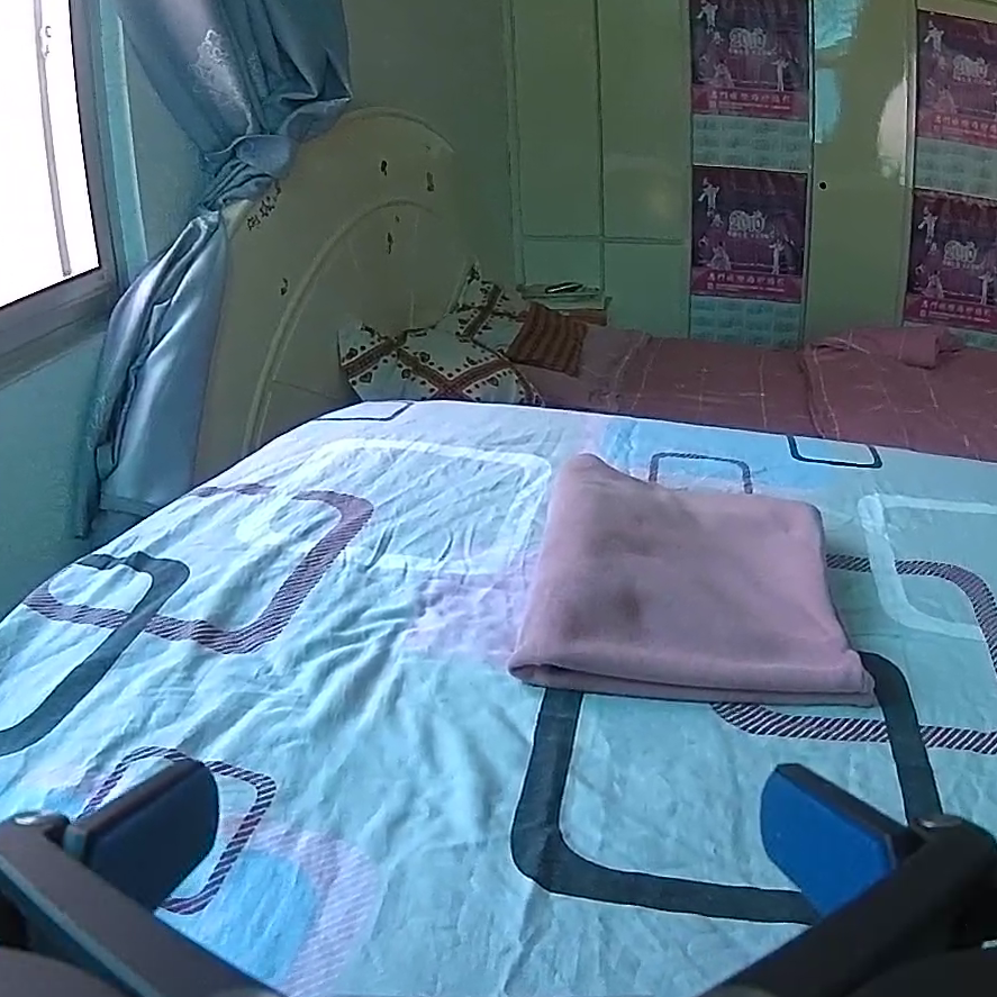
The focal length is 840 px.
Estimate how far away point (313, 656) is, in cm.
57.3
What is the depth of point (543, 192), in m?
2.630
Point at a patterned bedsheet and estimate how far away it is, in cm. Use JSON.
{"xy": [429, 826], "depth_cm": 44.3}
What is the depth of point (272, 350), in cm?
126.6
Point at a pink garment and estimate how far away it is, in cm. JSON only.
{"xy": [660, 592], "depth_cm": 57.4}
